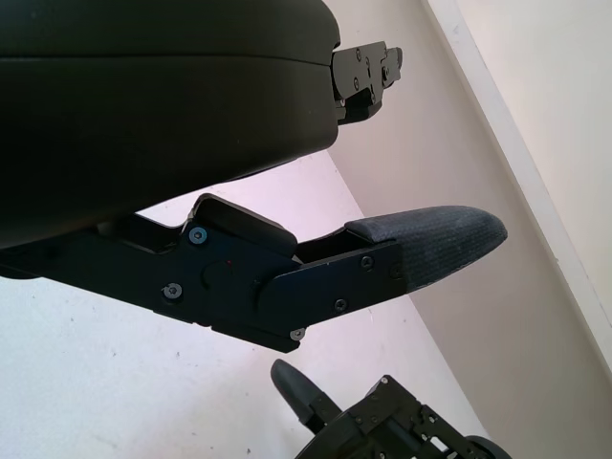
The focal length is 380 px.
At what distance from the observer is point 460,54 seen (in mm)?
486

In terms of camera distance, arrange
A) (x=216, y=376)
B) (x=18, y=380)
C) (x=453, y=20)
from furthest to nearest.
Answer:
(x=453, y=20) > (x=216, y=376) > (x=18, y=380)

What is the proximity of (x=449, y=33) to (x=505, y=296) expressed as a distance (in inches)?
15.35

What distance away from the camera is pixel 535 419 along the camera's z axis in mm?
626

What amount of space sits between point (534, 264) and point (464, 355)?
190mm

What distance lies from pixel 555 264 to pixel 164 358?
1.798 feet

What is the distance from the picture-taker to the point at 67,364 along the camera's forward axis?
0.185 meters

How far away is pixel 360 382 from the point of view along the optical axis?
0.404m

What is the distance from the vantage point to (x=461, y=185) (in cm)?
54.5

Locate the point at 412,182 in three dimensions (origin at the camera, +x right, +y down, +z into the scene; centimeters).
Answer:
(16.2, -6.6, 56.5)

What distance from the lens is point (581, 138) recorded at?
0.497m

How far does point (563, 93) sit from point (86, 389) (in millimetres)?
597

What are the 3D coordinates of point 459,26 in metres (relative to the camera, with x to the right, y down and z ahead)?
(0.199, -0.257, 0.478)

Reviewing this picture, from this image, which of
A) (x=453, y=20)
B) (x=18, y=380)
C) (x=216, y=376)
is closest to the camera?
(x=18, y=380)

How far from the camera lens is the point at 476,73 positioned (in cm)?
48.8

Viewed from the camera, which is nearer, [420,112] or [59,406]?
[59,406]

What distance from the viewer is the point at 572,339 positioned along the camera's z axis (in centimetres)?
56.9

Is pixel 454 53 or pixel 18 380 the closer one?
pixel 18 380

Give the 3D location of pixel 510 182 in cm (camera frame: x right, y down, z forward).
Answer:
(29.0, -6.2, 52.6)

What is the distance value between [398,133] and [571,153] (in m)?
0.233

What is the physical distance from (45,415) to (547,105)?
60.3 centimetres

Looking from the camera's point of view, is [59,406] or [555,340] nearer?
[59,406]

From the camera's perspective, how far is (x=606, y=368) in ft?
1.864
